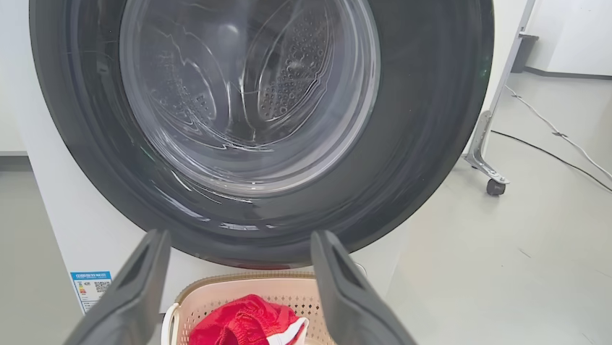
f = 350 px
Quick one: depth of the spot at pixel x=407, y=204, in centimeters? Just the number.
41.4

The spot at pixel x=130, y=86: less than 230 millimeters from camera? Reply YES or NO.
NO

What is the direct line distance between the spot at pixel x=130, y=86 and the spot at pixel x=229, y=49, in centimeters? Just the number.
13.6

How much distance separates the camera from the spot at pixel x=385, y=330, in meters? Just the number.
0.070

